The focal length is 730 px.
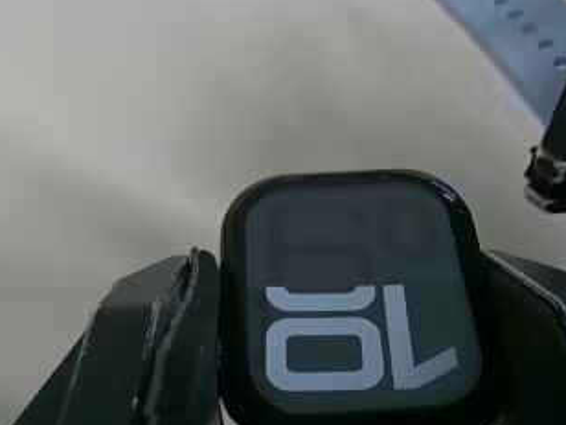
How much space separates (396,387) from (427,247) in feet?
0.071

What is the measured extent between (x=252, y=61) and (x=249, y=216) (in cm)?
11.6

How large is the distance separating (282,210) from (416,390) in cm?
3.2

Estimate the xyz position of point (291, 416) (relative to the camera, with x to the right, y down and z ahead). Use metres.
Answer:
(0.001, 0.024, 0.083)

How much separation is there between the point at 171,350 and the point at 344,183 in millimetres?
42

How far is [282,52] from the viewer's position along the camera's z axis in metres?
0.217

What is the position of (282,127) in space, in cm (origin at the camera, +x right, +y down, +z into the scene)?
(0.0, -2.3, 20.0)

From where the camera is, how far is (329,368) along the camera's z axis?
8.7 centimetres

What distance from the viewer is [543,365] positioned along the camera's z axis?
7.6 cm

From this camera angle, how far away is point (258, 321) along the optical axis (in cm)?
9.1

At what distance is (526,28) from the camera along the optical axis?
0.154 metres

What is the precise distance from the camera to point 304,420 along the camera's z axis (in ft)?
0.272

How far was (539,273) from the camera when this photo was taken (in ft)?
0.287

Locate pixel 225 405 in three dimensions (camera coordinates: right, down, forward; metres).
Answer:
(-0.007, 0.023, 0.086)

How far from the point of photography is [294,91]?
8.31 inches

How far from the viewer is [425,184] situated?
0.344 ft
